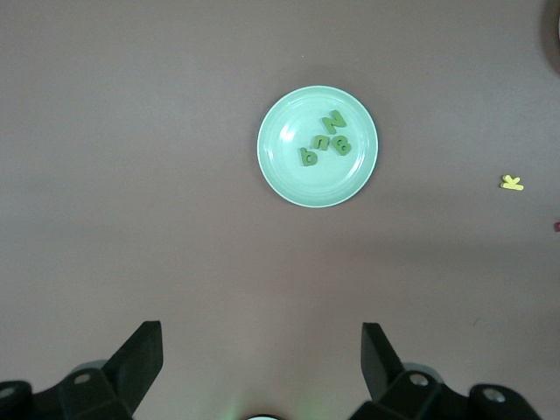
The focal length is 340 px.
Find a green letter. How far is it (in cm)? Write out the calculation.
Location: (341, 143)
Edges: (335, 136), (348, 152)
Span in pixels = √((348 - 335)² + (152 - 136)²) = 21 px
Physical span ≈ 3.6 cm
Distance from the camera = focal length × physical span / span in pixels = 340 × 3.6 / 21 = 58.3 cm
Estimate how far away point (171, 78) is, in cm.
58.3
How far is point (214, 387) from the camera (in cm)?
69.2
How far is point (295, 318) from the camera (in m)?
0.650
